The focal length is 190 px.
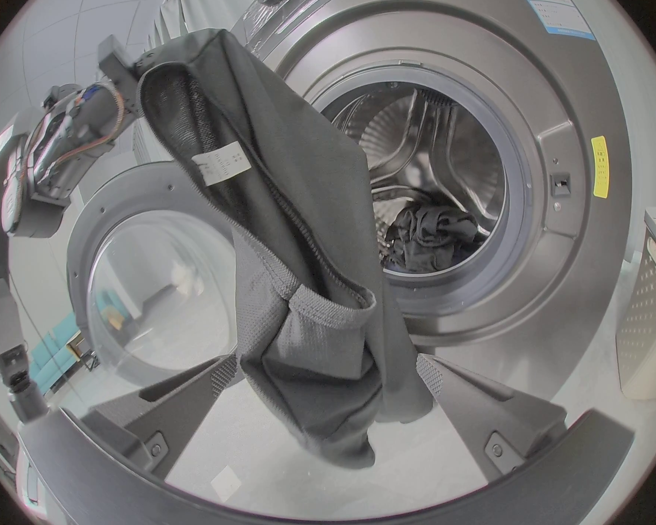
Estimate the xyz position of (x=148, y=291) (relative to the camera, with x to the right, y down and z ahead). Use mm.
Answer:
(-317, 52, 258)

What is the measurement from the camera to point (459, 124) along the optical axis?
328 millimetres

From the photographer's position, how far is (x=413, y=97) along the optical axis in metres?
0.34

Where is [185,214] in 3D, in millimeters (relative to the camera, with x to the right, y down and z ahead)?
(-233, -79, 263)

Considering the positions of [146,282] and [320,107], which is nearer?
[320,107]

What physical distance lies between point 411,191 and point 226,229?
436 mm

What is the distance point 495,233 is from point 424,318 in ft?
0.54

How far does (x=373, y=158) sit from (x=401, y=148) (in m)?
0.08

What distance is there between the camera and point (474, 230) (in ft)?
1.06

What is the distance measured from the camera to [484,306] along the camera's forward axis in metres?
0.21

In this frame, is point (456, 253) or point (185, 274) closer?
point (185, 274)

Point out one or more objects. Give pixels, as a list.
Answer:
- small white tag [220, 164]

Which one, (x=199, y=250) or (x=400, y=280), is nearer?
(x=199, y=250)

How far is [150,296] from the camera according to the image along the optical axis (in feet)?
0.86

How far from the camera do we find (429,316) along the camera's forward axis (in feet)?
0.91

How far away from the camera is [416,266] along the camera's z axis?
360mm

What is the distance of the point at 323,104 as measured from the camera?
0.19 metres

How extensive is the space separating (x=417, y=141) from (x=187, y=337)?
648 millimetres
